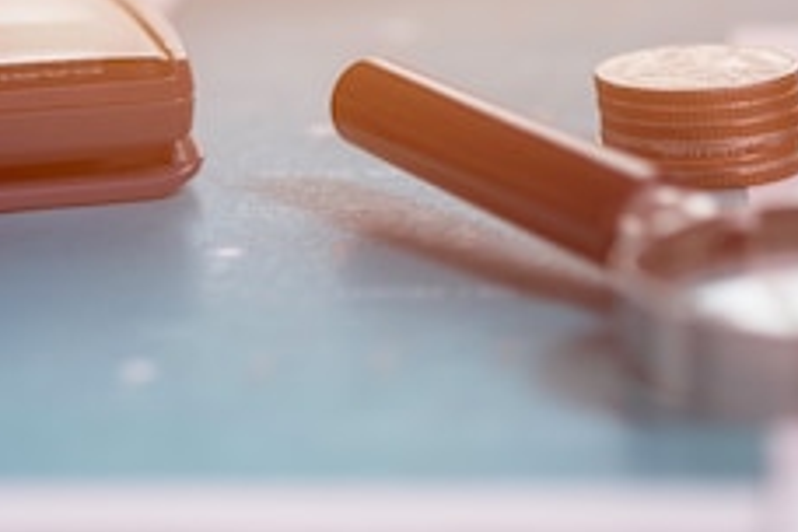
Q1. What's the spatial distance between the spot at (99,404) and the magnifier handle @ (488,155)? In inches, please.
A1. 2.4 inches

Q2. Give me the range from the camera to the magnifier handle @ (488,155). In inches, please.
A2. 21.6 inches

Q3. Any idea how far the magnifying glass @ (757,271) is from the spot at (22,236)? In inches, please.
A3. 3.5 inches

